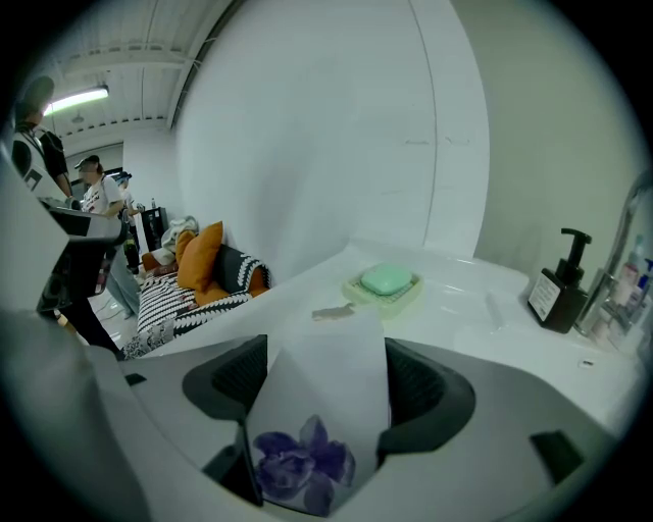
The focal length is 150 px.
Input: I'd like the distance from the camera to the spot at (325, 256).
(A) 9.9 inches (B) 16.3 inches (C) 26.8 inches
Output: B
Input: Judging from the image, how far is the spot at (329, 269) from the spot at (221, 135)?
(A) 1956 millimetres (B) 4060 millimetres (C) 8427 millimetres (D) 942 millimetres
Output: D
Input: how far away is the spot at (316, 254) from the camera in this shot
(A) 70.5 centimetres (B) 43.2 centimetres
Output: B
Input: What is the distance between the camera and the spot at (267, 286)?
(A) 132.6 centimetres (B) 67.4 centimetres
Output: B
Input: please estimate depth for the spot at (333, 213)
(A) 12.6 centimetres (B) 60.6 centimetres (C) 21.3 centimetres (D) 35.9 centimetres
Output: D
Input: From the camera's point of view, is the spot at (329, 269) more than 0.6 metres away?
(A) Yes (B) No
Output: B
